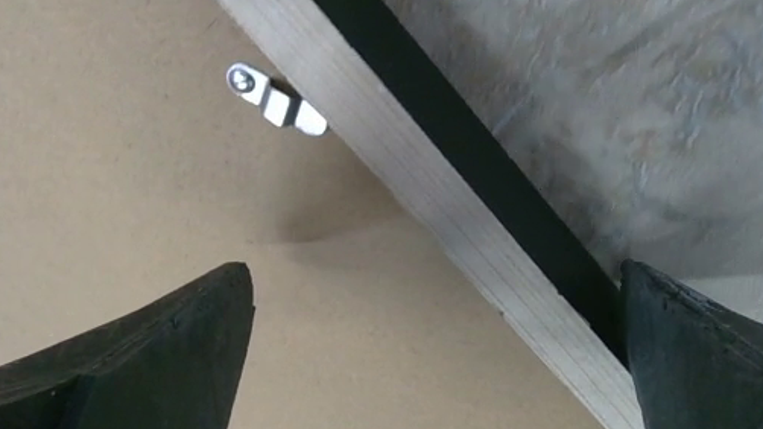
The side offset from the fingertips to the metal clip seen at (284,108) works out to 1.3 inches to the left.
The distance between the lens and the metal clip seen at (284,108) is 5.8 inches.
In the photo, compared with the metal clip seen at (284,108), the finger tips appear lower.
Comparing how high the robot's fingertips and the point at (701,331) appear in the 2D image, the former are higher.
